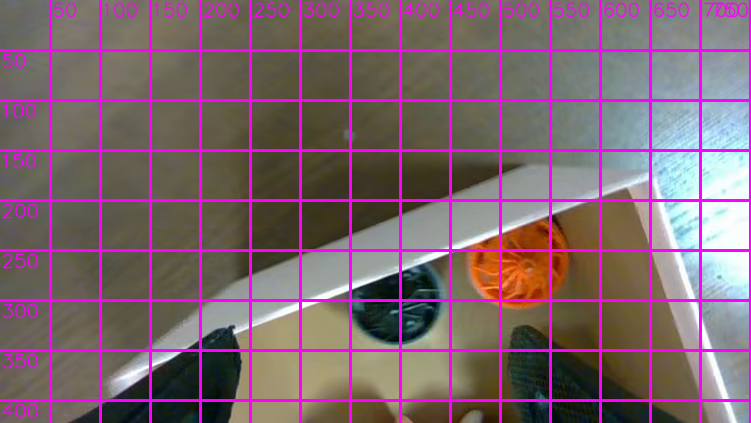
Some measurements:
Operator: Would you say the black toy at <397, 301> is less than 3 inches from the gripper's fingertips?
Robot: nope
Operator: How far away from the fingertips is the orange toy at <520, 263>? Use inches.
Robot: 4.9 inches
